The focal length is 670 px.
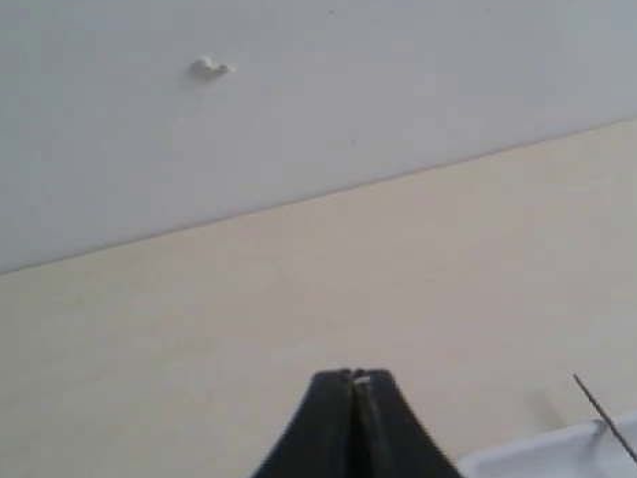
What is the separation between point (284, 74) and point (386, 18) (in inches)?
2.78

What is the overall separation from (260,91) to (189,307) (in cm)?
14.5

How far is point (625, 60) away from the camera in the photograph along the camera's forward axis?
495mm

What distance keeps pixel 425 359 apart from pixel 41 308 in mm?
246

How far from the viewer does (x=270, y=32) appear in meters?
0.390

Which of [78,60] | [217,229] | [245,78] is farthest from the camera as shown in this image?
[217,229]

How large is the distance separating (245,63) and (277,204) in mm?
123

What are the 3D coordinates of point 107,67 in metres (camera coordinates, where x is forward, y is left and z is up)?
(0.377, 0.115, 0.094)

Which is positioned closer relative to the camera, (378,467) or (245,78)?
(378,467)

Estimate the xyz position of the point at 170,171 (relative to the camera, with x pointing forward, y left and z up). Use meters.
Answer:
(0.443, 0.096, 0.044)

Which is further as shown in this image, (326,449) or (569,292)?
(569,292)

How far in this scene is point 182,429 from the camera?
14.97 inches

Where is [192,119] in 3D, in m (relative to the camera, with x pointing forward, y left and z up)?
(0.418, 0.077, 0.073)

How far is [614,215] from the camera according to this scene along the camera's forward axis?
1.555 feet

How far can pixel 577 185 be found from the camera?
0.496 meters

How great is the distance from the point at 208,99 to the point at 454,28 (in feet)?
0.527

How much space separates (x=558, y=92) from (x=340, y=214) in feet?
0.613

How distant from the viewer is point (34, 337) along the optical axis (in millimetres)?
427

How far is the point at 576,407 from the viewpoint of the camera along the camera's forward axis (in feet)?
1.236

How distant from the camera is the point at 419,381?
1.289 feet

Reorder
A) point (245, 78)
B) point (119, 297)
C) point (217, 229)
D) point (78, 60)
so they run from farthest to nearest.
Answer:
point (217, 229) > point (119, 297) > point (245, 78) > point (78, 60)

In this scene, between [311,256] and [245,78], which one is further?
[311,256]

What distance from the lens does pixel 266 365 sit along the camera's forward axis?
1.330ft
